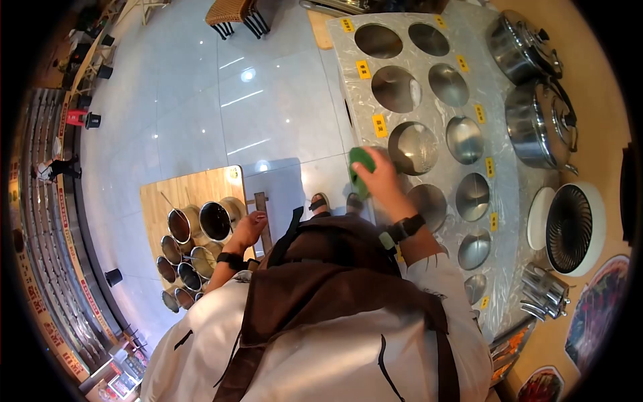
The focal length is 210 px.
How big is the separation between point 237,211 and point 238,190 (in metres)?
0.089

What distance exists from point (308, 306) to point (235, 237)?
1.049ft

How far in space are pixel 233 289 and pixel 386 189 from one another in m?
0.327

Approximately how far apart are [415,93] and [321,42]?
427mm

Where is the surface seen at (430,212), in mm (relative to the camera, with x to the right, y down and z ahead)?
(374, 65, 651)

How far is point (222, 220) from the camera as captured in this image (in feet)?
2.641

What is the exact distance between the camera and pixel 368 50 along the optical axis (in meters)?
0.585

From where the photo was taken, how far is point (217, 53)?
132.1 centimetres

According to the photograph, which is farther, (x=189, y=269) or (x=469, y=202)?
(x=189, y=269)

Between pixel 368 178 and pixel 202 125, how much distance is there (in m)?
1.462

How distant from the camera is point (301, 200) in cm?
131.9

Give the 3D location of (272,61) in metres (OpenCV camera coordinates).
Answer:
(-0.392, -1.028, 1.315)

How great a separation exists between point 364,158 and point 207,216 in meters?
0.671

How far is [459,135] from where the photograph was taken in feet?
1.934

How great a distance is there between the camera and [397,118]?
0.502 meters

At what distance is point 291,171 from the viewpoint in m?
1.319

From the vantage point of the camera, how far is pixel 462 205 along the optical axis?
0.667m

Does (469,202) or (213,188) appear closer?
(469,202)

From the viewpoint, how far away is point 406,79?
0.588m

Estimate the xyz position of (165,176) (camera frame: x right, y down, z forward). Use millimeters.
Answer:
(-1446, -167, 1471)
